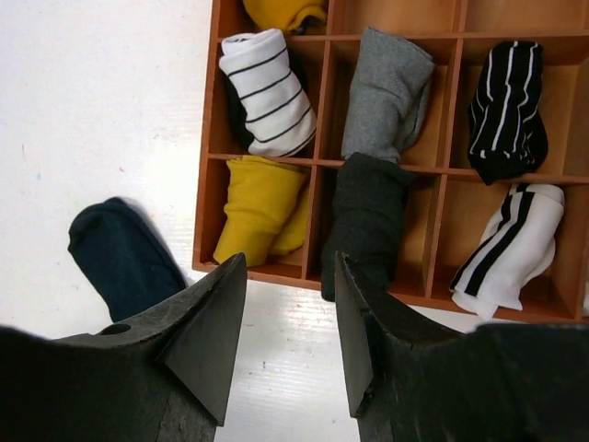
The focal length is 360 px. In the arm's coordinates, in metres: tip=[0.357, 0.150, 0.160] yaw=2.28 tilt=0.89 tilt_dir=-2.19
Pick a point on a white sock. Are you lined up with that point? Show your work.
White sock: pixel (281, 122)
Spot straight below the gripper: (336, 244)
Offset right in the image ≈ -0.041 m
Offset up in the image ≈ 0.085 m
Image right, in the arm's axes = (cos(yaw), sin(yaw)) = (cos(2.28), sin(2.28)) = (-0.651, 0.759)
Image up, in the arm's axes = (-sin(yaw), cos(yaw)) = (-0.759, -0.651)
Move = offset right × image right + offset up × image up = -0.041 × (-0.651, 0.759) + 0.085 × (-0.759, -0.651) = (-0.038, -0.086) m
Target = tip + move = (0.357, 0.150) + (-0.038, -0.086) = (0.319, 0.064) m
Distance to move = √((-0.038)² + (-0.086)²) = 0.094 m
Lined up (within 0.02 m)? 0.094 ≥ 0.02, so no
